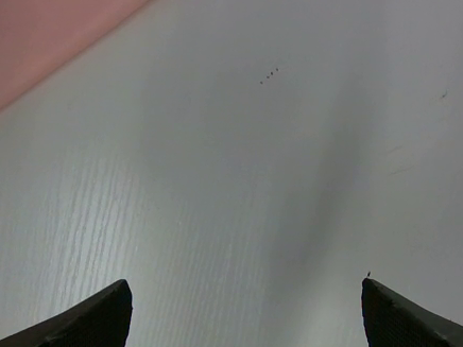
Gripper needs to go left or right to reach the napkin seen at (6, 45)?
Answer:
It's left for the napkin seen at (6, 45).
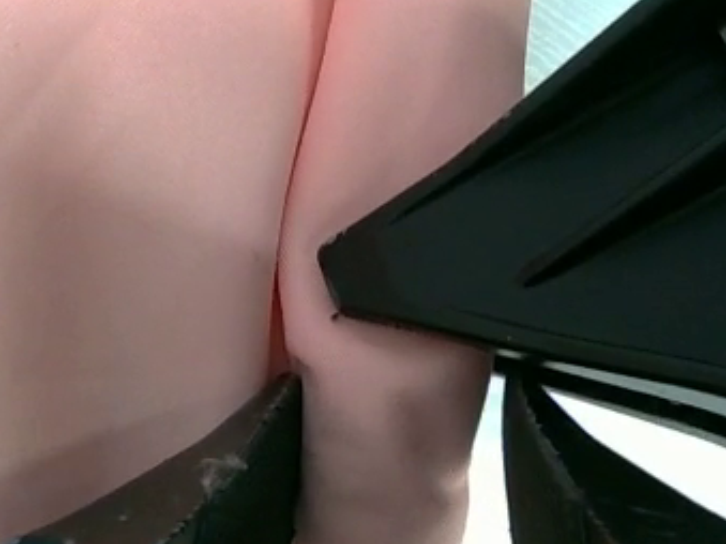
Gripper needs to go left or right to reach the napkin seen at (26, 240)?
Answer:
It's left for the napkin seen at (26, 240).
